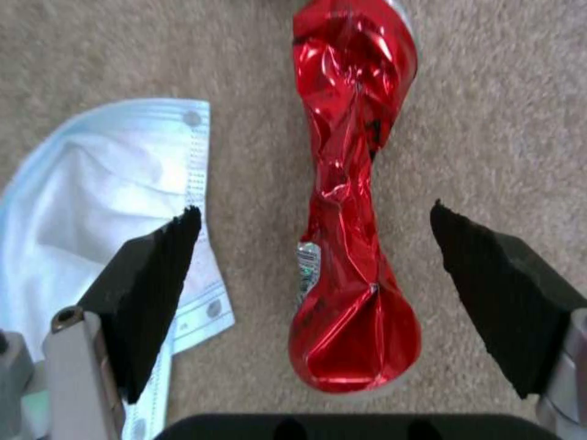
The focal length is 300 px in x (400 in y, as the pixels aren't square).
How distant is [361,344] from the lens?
10.5 cm

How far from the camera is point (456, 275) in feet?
0.364

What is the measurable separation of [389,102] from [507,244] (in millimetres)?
62

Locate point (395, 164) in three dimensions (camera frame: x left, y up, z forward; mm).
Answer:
(-57, 23, 166)

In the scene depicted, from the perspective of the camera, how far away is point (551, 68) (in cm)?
17.2

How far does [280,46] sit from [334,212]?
0.094m

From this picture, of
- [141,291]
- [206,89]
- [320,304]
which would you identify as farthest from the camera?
[206,89]

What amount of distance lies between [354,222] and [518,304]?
0.054m

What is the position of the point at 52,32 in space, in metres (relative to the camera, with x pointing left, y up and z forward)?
(0.136, 0.080, 0.168)

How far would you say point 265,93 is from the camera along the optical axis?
16.9 centimetres

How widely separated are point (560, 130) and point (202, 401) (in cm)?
22.7

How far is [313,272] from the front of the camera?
0.441 ft

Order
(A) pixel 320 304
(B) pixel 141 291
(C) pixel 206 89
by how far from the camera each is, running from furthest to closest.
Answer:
(C) pixel 206 89
(A) pixel 320 304
(B) pixel 141 291

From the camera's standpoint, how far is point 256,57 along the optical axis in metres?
0.170

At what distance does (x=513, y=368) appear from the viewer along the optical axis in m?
0.084

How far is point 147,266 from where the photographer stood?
86 mm

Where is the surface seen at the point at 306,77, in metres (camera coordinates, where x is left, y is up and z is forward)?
(-0.005, 0.046, 0.128)

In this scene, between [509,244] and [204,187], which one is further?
[204,187]

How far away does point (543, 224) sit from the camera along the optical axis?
16.3cm

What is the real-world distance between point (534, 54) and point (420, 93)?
0.232ft

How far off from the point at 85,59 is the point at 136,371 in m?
0.152

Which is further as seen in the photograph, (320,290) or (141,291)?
(320,290)

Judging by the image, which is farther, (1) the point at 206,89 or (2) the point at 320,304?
(1) the point at 206,89
